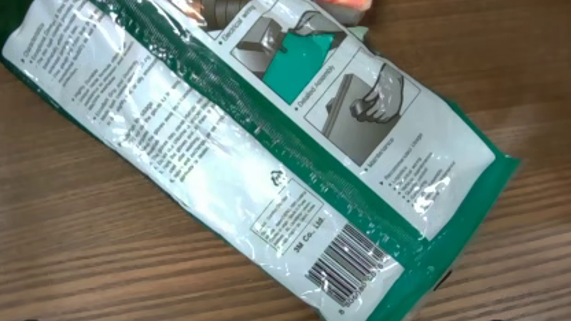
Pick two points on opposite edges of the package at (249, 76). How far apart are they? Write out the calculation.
Actual size ≈ 12.2 cm
Edges: (159, 186), (313, 0)
Size in pixels = sqrt((313 - 159)^2 + (186 - 0)^2) = 241 px
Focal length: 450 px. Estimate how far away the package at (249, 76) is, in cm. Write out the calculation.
Distance = focal length * actual size / size in pixels = 450 * 12.2 / 241 = 22.8 cm
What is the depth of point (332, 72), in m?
0.219
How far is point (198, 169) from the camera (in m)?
0.222
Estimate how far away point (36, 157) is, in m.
0.244
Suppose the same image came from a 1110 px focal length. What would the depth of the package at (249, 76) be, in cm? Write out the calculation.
Distance = focal length * actual size / size in pixels = 1110 * 12.2 / 241 = 56.2 cm
